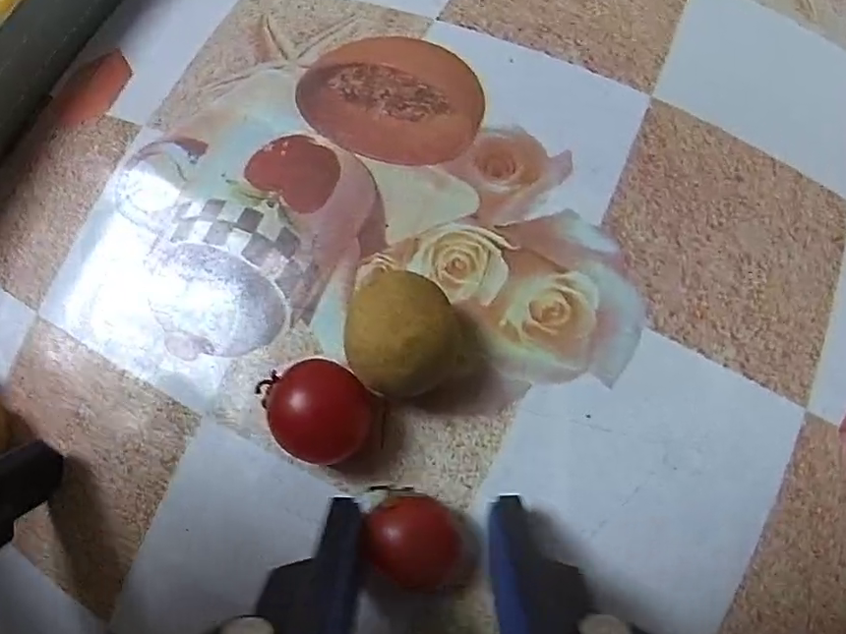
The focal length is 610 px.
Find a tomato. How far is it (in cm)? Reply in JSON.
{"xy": [413, 540], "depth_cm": 11.5}
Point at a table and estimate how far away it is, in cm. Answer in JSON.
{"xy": [723, 244], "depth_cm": 13.6}
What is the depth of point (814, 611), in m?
0.115
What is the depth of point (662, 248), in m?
0.137
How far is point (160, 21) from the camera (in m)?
0.168
